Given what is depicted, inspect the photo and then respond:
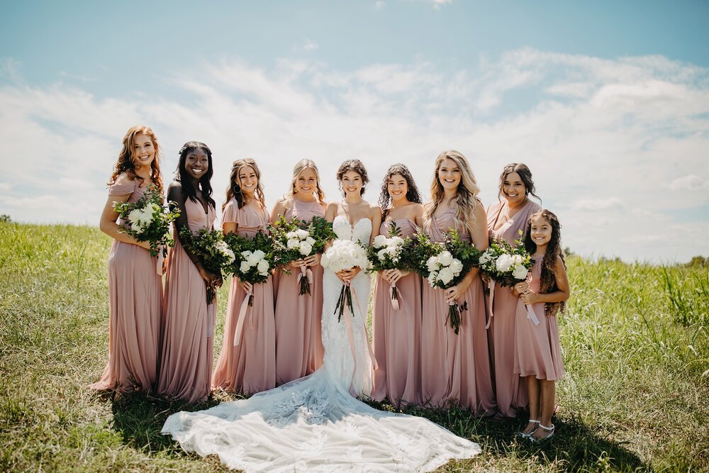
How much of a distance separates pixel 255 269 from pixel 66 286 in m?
7.92

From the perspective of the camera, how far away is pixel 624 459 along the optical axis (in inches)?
196

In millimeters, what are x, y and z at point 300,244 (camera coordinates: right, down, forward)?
(-768, 110, 6223)

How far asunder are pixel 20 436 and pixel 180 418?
1.64 meters

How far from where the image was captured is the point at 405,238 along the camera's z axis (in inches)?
245

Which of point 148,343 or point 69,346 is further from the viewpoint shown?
point 69,346

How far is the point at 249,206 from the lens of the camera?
6.74 meters

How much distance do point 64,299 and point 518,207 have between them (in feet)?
32.9

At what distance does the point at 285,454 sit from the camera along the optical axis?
4.66 m

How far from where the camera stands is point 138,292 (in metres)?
5.83

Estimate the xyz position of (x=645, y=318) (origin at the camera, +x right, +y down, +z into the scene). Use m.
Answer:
(6.54, 1.83, 9.88)

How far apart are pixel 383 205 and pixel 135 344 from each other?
405 centimetres

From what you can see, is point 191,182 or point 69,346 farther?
point 69,346

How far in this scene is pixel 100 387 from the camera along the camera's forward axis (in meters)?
5.97

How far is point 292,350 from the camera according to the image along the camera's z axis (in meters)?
6.79

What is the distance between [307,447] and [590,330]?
22.6ft

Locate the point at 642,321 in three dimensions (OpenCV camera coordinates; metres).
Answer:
(6.20, 1.83, 9.45)

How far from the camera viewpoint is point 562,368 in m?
5.31

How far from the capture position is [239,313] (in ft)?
21.9

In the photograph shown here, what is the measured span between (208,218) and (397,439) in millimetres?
3858
